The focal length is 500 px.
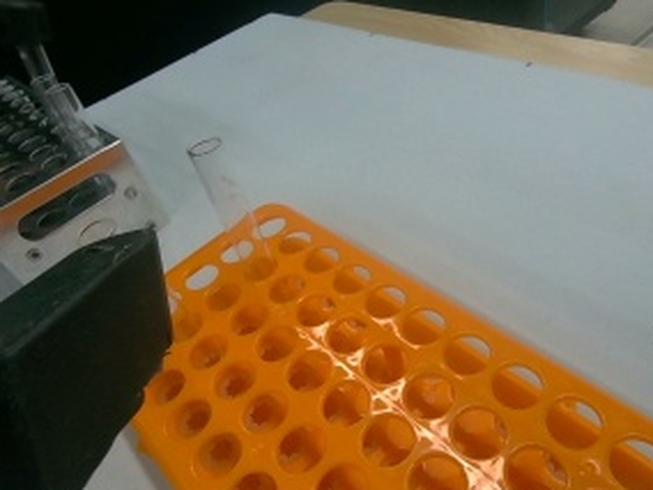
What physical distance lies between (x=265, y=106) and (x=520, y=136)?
0.814 ft

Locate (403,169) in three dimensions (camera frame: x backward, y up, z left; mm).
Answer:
(-367, 56, -58)

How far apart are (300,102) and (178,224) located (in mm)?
176

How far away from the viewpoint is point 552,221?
28.9 centimetres

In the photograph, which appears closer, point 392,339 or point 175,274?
point 392,339

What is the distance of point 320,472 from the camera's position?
0.171 meters

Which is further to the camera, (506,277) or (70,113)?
(70,113)

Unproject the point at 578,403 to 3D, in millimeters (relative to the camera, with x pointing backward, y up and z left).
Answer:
(-167, -56, -89)

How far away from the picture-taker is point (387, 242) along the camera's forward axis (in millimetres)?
316

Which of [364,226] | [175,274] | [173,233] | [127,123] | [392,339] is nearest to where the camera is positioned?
[392,339]

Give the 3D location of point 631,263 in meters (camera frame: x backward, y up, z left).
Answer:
(-0.253, -0.010, -0.164)

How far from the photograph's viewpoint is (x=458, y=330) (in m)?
0.198

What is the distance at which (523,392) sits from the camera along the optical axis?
0.570 feet

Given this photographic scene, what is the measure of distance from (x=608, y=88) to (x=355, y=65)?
0.245m

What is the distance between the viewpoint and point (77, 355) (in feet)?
0.224

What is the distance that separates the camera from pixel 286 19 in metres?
0.659

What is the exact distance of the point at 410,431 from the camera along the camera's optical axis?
17.5 centimetres

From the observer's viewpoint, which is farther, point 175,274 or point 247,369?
point 175,274

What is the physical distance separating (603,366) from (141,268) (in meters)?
0.213

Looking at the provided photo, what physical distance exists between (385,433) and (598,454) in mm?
71

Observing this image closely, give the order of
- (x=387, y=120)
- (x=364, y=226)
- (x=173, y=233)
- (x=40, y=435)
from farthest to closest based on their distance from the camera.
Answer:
(x=387, y=120)
(x=173, y=233)
(x=364, y=226)
(x=40, y=435)

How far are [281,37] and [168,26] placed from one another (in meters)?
0.513

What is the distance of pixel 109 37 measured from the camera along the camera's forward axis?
0.968 metres
